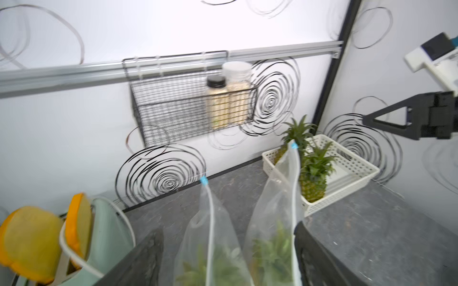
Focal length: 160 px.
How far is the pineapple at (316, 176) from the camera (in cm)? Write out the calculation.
Real span ≈ 16.1 cm
Edges: (314, 201), (319, 147)
Span in the image = √((319 − 314)² + (201 − 147)²) = 54 px
Distance from the camera = focal length × real span ÷ span in the image = 160 × 16.1 ÷ 54 = 47.7 cm
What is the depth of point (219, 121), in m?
0.368
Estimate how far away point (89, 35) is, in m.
0.328
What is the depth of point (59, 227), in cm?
32.9
